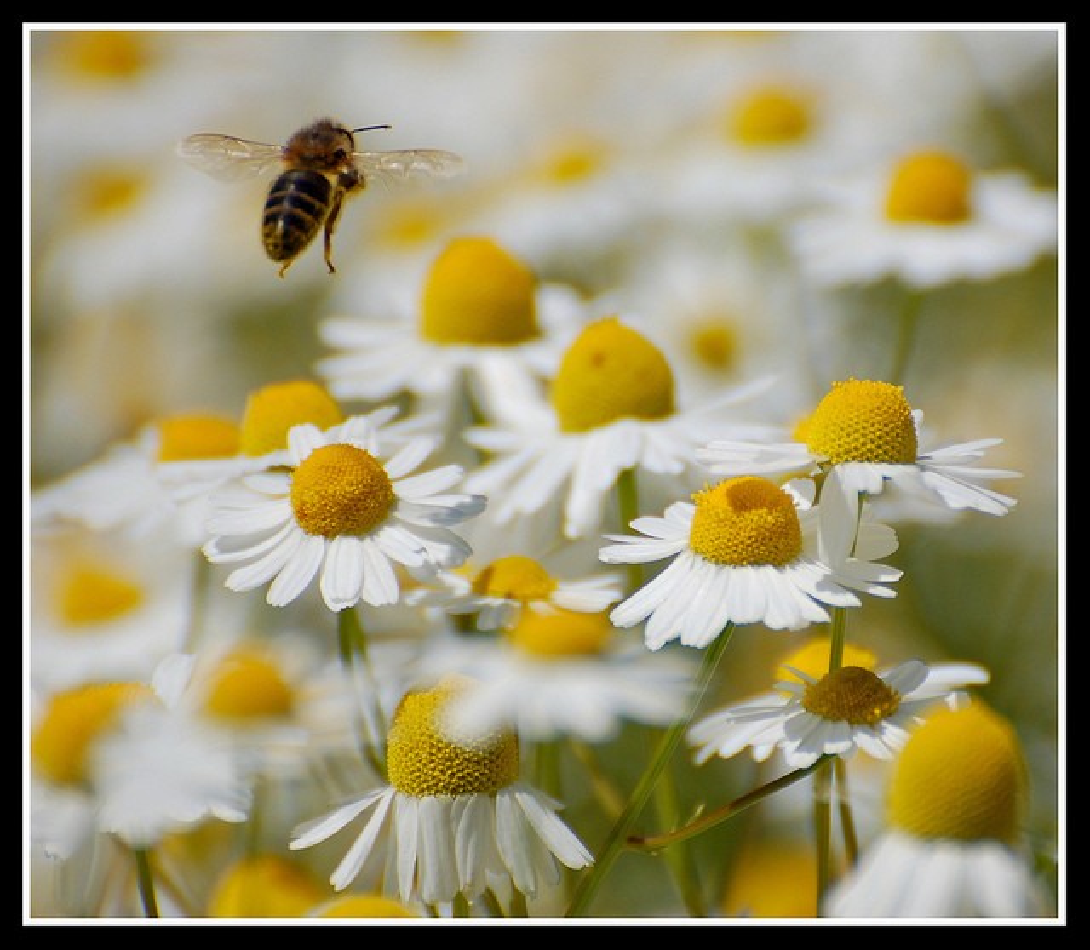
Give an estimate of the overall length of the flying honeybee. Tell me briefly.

My estimate is 0.8 inches.

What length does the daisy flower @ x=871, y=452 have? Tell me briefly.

Approximately 0.8 inches.

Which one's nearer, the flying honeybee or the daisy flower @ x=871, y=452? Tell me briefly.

That would be the daisy flower.

